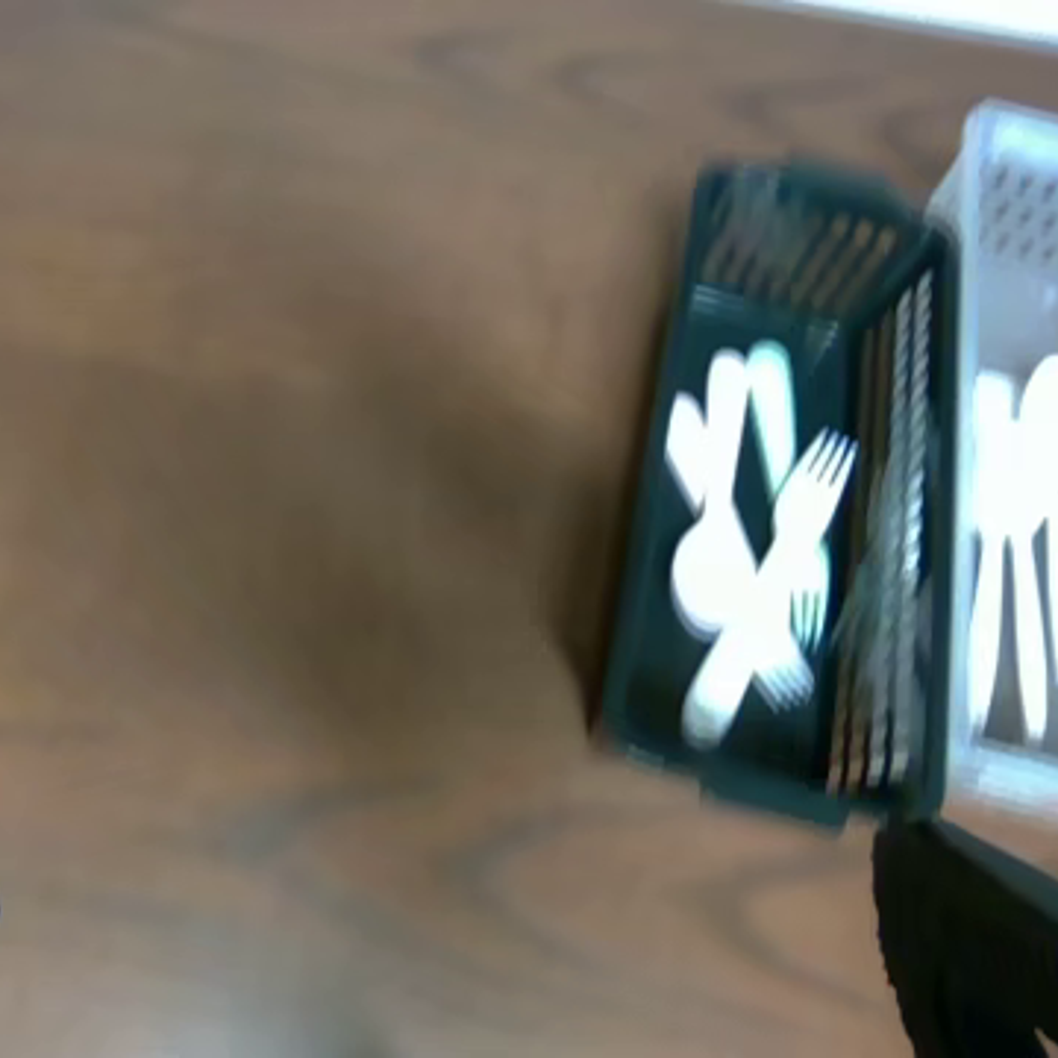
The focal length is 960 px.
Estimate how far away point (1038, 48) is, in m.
0.621
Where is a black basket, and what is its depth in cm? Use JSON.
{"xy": [815, 260], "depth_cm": 48.1}
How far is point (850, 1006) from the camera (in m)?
0.394
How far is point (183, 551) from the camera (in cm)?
44.6
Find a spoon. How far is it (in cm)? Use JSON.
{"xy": [1056, 409], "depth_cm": 49.0}
